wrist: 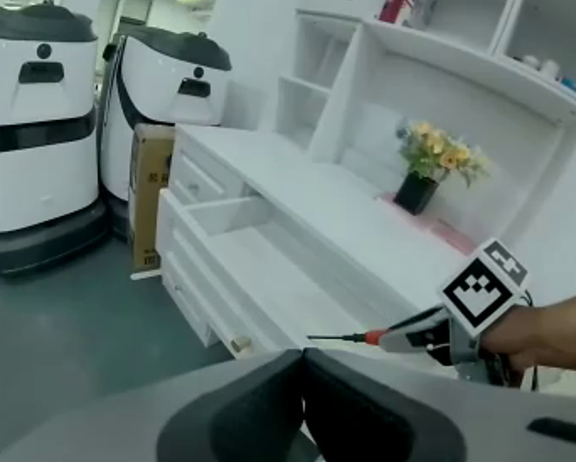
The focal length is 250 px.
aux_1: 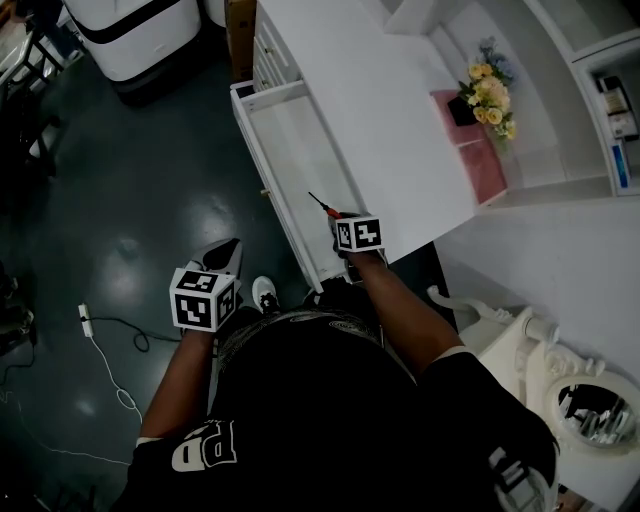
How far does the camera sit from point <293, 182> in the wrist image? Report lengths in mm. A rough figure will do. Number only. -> 661
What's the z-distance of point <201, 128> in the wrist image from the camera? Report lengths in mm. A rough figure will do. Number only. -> 818
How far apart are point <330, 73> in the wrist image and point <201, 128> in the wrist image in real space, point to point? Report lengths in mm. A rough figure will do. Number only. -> 630
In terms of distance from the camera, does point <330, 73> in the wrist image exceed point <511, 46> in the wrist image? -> yes
